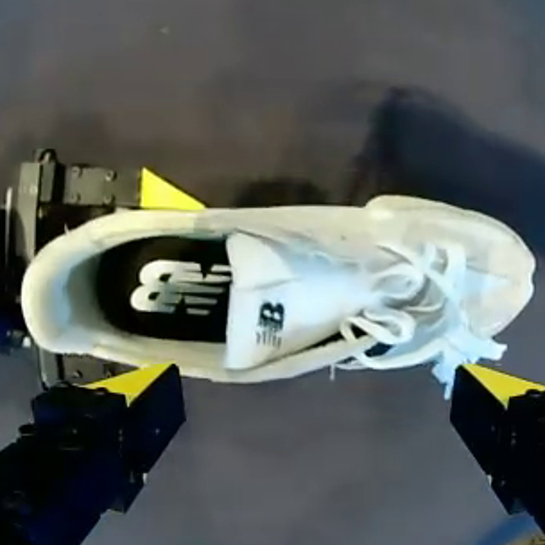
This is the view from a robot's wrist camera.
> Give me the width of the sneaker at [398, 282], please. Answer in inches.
Around 2.9 in, I'd say.
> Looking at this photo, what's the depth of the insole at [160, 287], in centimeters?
About 19.2 cm from the camera.
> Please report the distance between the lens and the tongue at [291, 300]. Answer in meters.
It's about 0.146 m away.
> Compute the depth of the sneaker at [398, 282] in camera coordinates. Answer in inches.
It's roughly 6.5 in from the lens.
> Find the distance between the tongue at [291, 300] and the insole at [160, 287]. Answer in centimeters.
Estimated: 8.9 cm.
